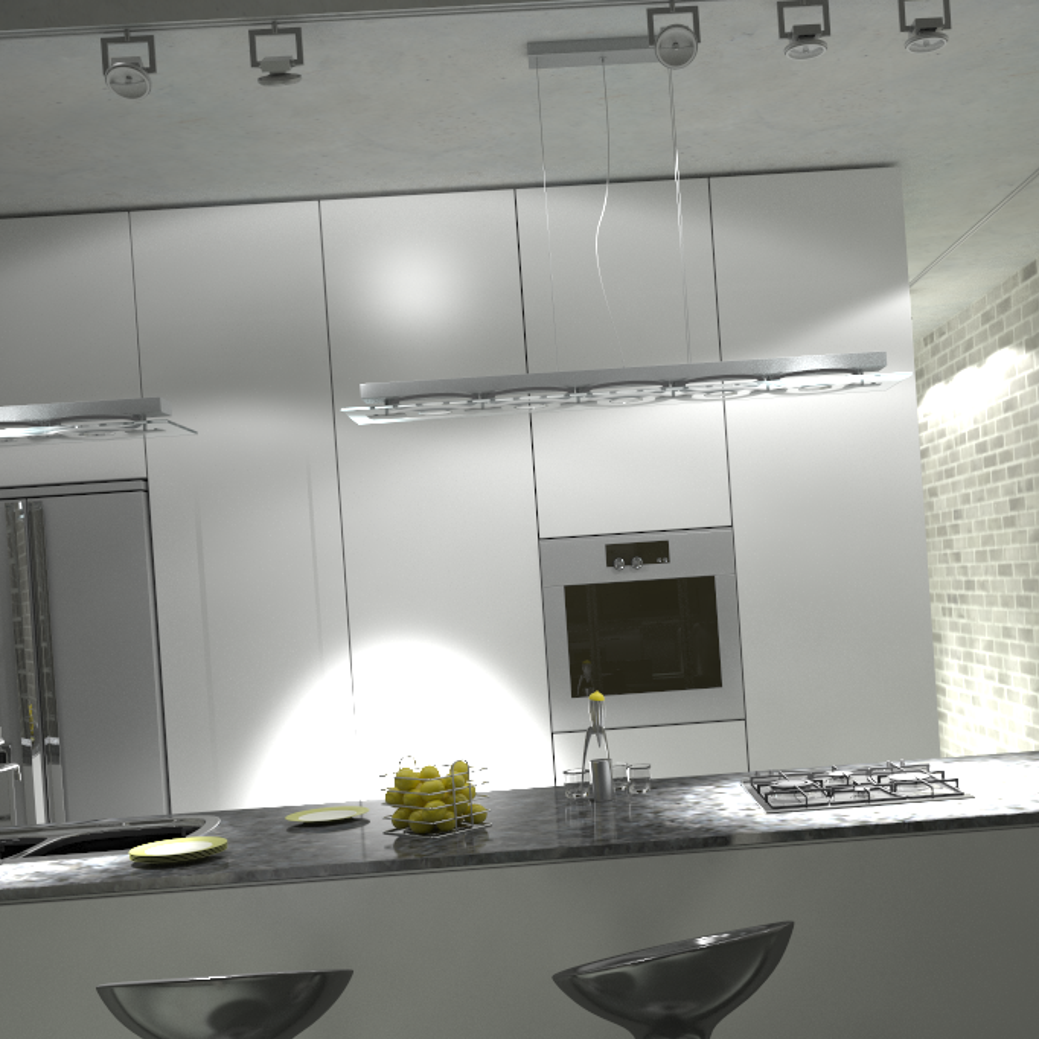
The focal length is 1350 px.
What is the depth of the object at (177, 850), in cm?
312.4
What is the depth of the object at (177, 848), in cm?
312.4
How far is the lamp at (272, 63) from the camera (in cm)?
337.2
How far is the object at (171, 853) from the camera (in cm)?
312.4
